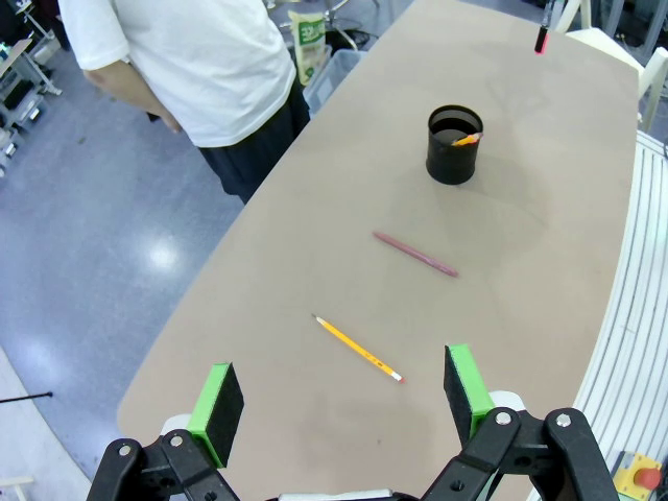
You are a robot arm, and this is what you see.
From where the picture was taken, the point at (166,218) is about 1.895 metres away.
From where the picture was taken, the holder seen at (456,144) is about 0.497 metres away.
From where the picture was taken, the point at (21,323) is about 1.844 metres away.
